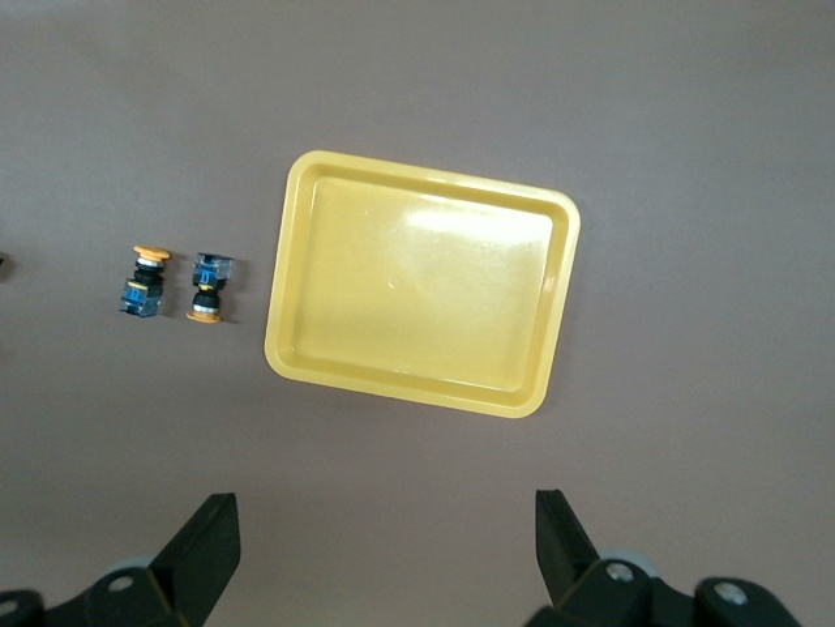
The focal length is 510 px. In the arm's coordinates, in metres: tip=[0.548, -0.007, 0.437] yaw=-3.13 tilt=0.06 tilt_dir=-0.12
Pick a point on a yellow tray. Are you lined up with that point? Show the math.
Yellow tray: pixel (418, 289)
Spot straight below the gripper: (430, 325)
Offset right in the picture ≈ -0.015 m
Offset up in the picture ≈ 0.043 m
Picture right, in the arm's axes = (cos(yaw), sin(yaw)) = (cos(-3.13), sin(-3.13)) = (-1.000, -0.012)
Picture up, in the arm's axes = (-sin(yaw), cos(yaw)) = (0.012, -1.000)
Move = offset right * picture right + offset up * picture up = -0.015 * (-1.000, -0.012) + 0.043 * (0.012, -1.000) = (0.016, -0.043) m
New position = tip + move = (0.548, -0.007) + (0.016, -0.043) = (0.564, -0.050) m
Length of the move = sqrt(0.016^2 + (-0.043)^2) = 0.046 m
Lined up (within 0.02 m)? 0.046 >= 0.02, so no
